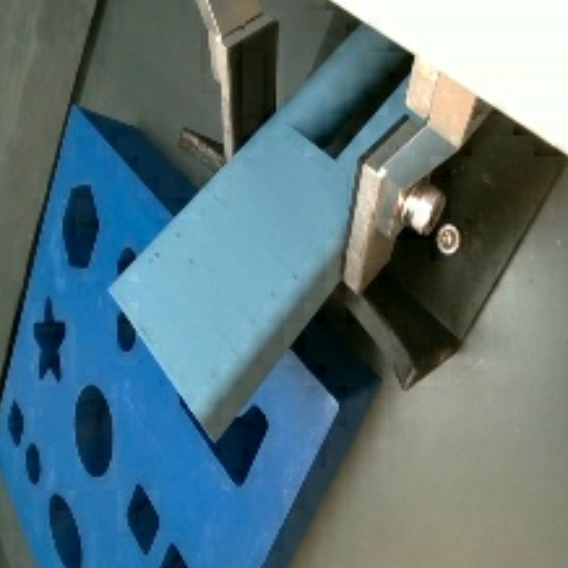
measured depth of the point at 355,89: 16.0 cm
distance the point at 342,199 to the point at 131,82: 23.5 cm
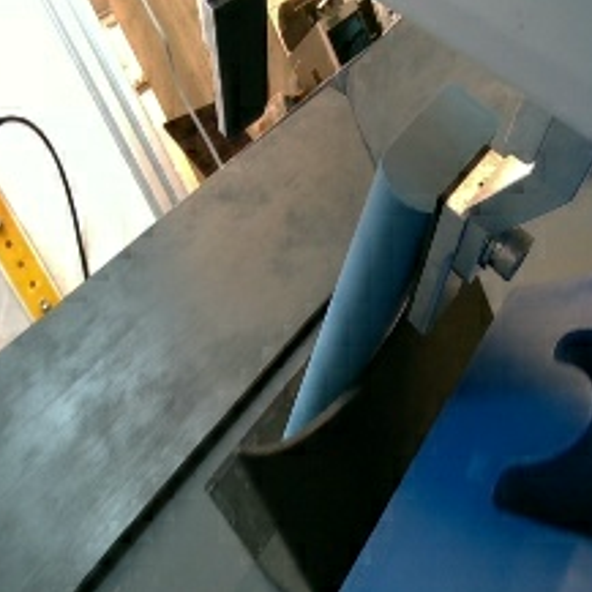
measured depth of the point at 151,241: 46.2 cm
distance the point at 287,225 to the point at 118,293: 18.3 cm
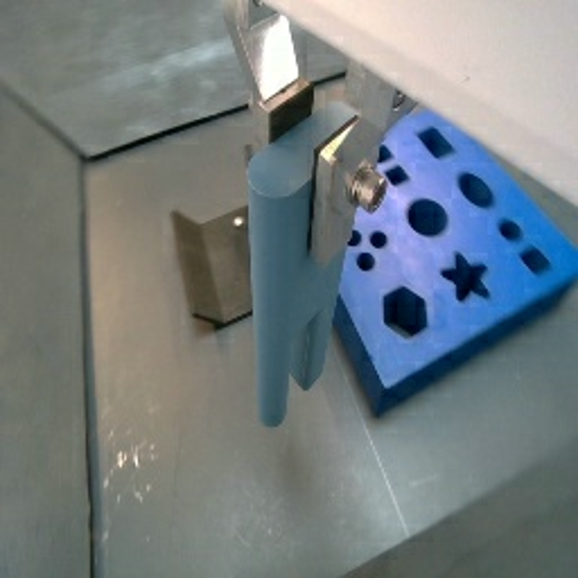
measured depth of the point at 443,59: 6.7 cm
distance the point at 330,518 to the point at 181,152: 42.5 cm
